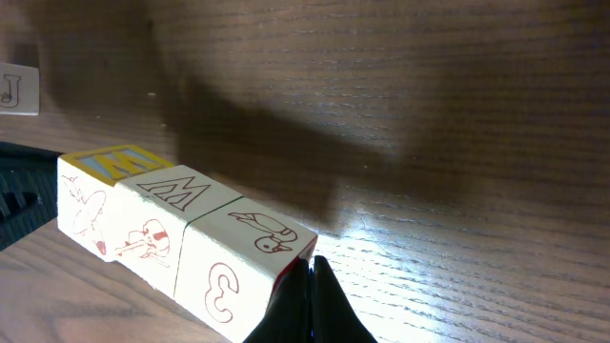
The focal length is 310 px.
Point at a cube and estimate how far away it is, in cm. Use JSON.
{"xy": [90, 170], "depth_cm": 10.4}
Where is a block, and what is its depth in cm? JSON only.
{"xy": [244, 244], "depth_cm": 8.5}
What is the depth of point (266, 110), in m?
0.139
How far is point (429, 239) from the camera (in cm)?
11.9
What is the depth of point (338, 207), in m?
0.131
